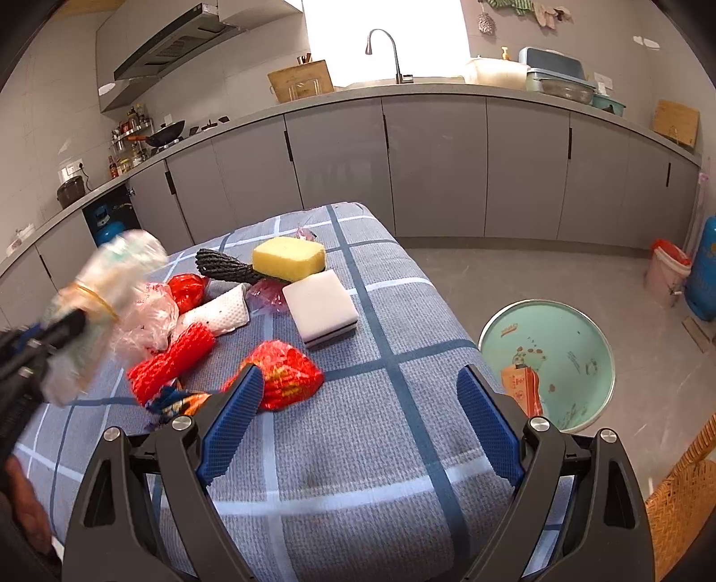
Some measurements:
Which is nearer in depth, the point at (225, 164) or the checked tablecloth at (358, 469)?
checked tablecloth at (358, 469)
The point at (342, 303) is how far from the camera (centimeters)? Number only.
24.4
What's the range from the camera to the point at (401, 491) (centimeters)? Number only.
13.3
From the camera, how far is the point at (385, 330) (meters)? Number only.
0.250
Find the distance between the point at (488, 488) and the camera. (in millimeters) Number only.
123
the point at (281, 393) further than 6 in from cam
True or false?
true
